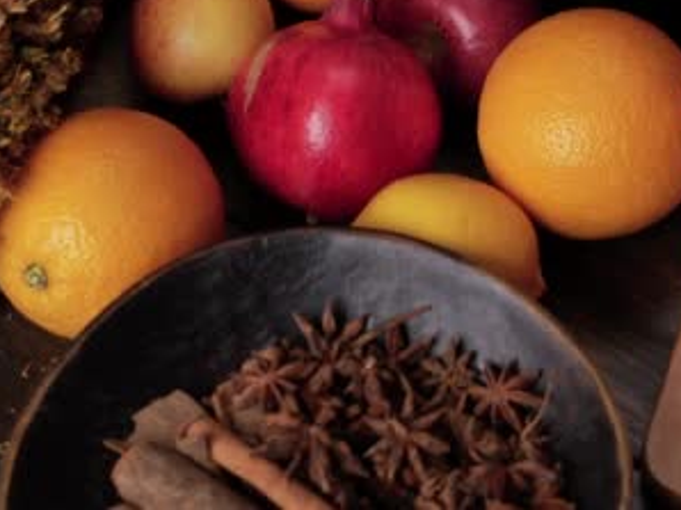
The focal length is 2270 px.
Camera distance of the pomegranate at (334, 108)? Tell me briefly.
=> About 85.6 cm.
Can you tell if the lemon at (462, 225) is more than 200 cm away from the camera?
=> No.
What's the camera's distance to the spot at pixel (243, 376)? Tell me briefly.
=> Depth: 81.3 cm.
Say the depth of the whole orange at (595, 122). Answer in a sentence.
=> I'd say 84.5 cm.
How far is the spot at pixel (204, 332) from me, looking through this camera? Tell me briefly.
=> Around 82.1 cm.
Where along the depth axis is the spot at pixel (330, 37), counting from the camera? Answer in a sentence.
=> It's about 86.8 cm away.
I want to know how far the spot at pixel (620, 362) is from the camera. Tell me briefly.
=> Close to 88.6 cm.
